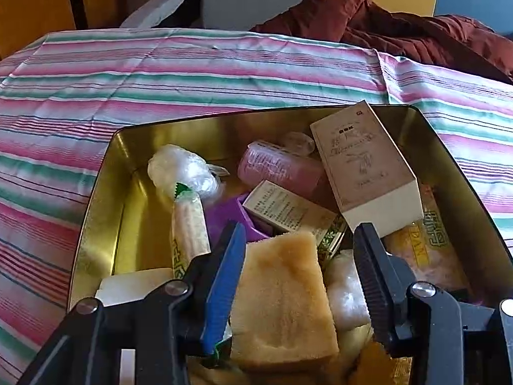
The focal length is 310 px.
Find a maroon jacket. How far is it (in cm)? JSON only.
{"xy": [400, 28], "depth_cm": 56.3}
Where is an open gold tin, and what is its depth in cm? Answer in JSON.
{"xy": [100, 209], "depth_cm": 18.9}
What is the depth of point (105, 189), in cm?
20.1
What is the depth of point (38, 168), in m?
0.255
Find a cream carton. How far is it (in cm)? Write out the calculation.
Location: (365, 168)
Edge pixels: (330, 184), (403, 157)
Size in the image = sqrt((403 - 330)^2 + (184 - 157)^2) = 78 px
Actual size: about 5.1 cm
Depth = focal length * actual size / size in the image = 310 * 5.1 / 78 = 20.3 cm
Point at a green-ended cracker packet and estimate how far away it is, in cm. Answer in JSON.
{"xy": [187, 229], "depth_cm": 17.0}
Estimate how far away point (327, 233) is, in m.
0.200
